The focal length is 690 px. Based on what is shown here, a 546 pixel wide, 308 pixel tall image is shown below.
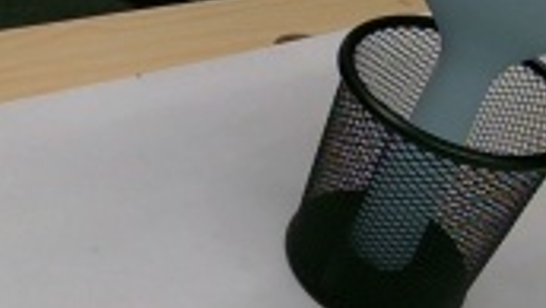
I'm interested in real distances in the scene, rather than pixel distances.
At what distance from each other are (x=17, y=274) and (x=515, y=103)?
0.686ft

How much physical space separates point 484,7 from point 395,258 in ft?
0.305

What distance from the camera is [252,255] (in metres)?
0.302

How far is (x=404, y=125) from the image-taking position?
0.749ft

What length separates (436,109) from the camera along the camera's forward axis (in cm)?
26.7

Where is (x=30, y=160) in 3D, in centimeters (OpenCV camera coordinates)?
(-11.4, 0.3, 31.6)

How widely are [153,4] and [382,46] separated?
2.511 ft

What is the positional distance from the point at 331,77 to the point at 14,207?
8.46 inches

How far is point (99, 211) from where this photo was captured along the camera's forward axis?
0.986 feet

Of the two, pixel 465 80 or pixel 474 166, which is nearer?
pixel 474 166

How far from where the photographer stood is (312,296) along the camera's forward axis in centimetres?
28.9

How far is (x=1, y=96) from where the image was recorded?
0.379 metres

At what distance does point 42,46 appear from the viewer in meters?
0.427

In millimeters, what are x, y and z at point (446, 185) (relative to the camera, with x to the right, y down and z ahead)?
(57, 11, 234)

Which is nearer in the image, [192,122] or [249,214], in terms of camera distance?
[249,214]

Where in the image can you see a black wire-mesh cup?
(433, 198)

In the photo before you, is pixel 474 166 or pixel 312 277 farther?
pixel 312 277

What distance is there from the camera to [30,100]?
0.351 meters
